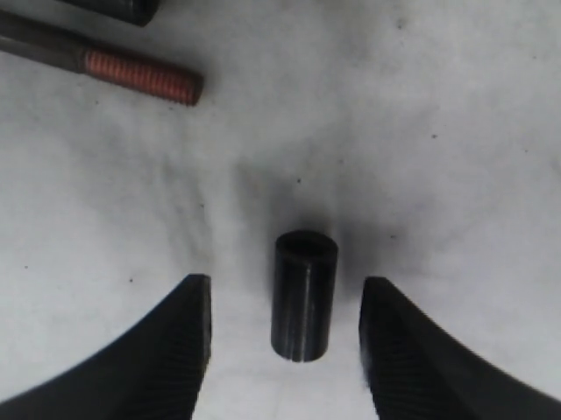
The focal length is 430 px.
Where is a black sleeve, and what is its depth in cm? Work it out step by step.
Location: (305, 297)
Edges: (301, 362), (307, 230)
Span in the image = √((307 − 301)² + (362 − 230)²) = 132 px
Actual span ≈ 3.7 cm
Depth = focal length × actual span / span in the image = 430 × 3.7 / 132 = 12.1 cm
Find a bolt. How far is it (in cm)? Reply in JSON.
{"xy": [145, 78], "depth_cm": 10.7}
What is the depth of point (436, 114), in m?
0.115
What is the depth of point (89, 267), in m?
0.140
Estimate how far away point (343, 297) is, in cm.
13.8
